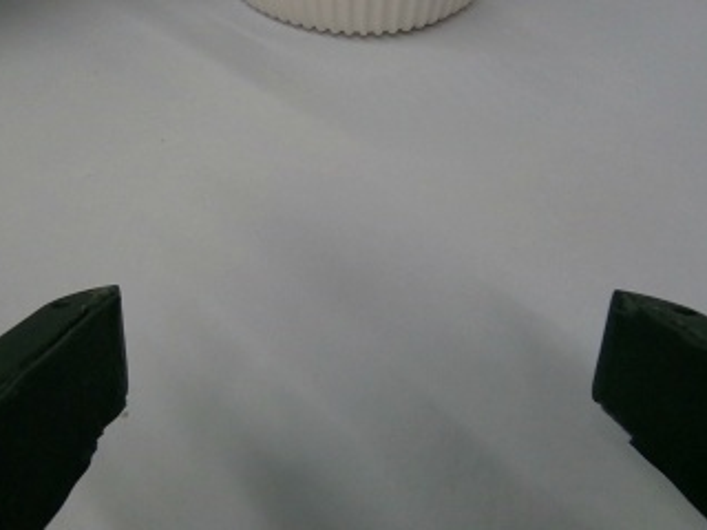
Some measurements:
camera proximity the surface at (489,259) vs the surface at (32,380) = The surface at (32,380)
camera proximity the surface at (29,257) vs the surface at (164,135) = The surface at (29,257)
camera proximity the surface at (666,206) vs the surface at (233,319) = The surface at (233,319)
